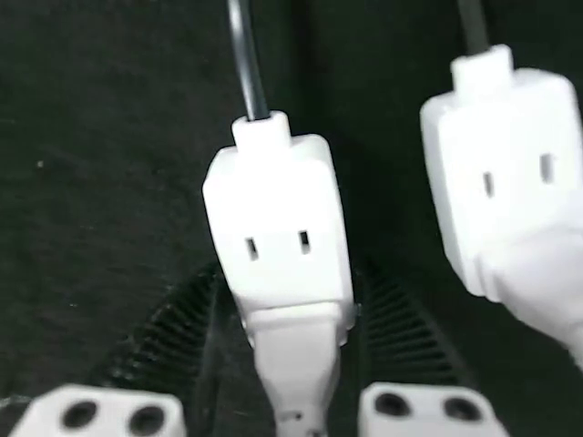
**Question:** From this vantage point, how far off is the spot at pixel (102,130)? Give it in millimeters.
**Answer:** It's roughly 106 mm from the lens.

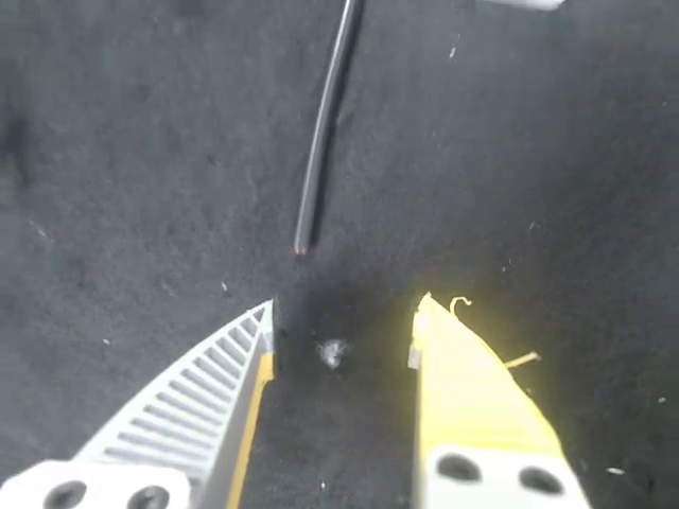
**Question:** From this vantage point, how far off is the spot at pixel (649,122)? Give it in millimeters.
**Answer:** It's roughly 130 mm from the lens.

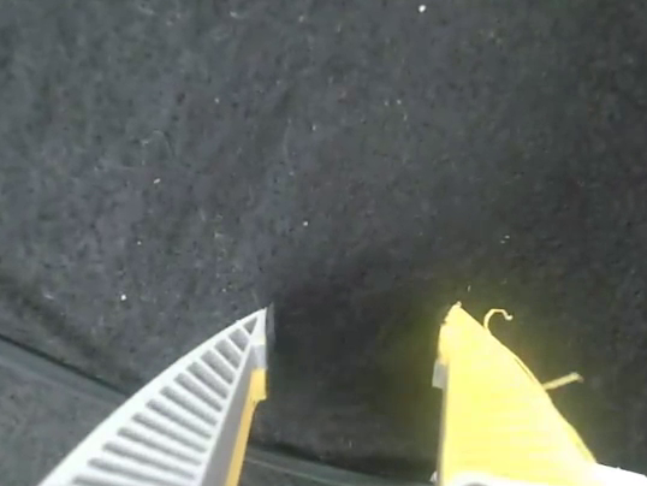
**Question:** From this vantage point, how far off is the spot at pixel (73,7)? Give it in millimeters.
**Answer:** It's roughly 111 mm from the lens.

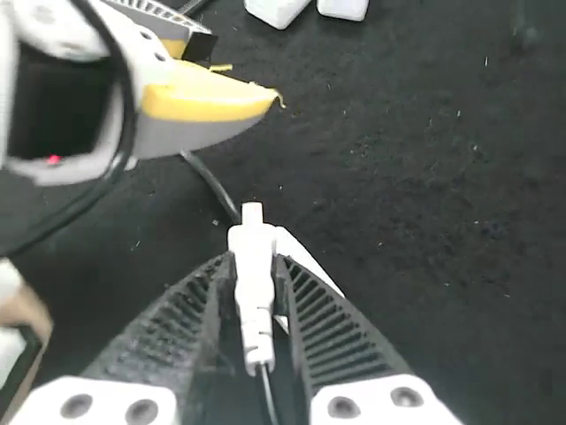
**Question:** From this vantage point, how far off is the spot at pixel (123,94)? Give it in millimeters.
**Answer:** It's roughly 101 mm from the lens.

